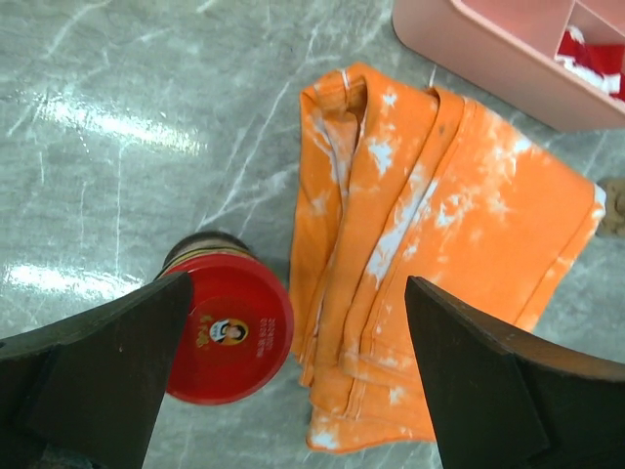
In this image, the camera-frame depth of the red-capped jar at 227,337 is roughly 15.9 cm.
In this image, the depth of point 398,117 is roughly 26.0 cm.
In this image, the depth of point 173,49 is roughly 26.4 cm.
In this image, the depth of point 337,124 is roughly 28.3 cm.
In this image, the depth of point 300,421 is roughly 32.6 cm.
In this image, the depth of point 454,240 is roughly 31.2 cm.
